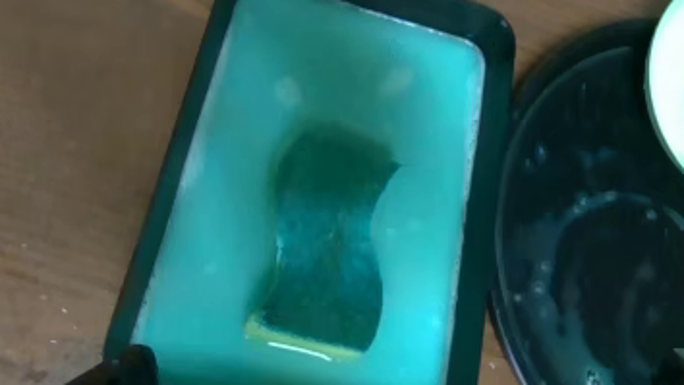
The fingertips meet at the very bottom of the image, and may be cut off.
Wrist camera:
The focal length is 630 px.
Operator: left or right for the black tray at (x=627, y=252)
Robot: Right!
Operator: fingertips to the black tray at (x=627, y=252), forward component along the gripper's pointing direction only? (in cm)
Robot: 28.2 centimetres from the fingertips.
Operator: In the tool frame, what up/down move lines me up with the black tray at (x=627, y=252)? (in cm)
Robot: The gripper should go 17.0 centimetres down.
